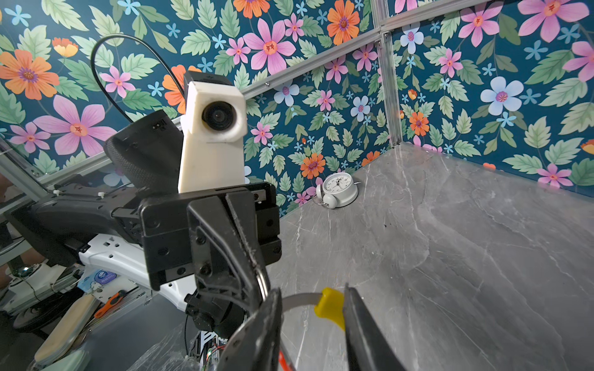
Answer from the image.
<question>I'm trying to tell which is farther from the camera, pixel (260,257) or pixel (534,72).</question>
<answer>pixel (534,72)</answer>
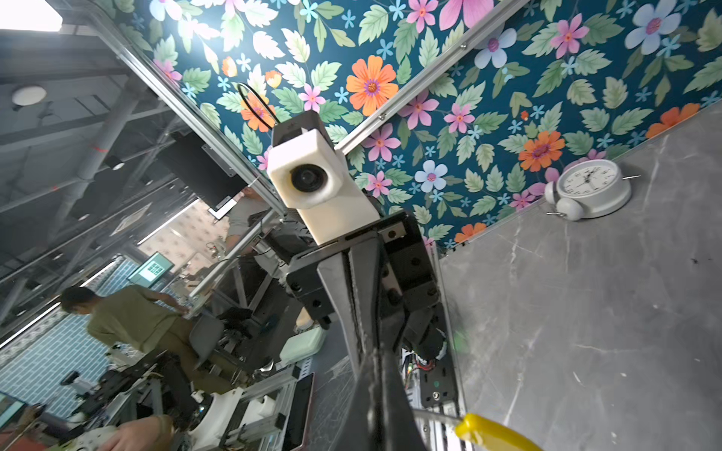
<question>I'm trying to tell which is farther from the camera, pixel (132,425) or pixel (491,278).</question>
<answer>pixel (132,425)</answer>
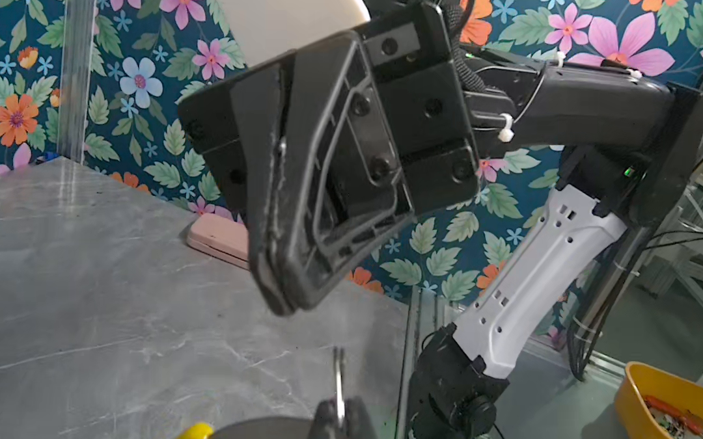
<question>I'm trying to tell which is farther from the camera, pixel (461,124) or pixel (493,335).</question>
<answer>pixel (493,335)</answer>
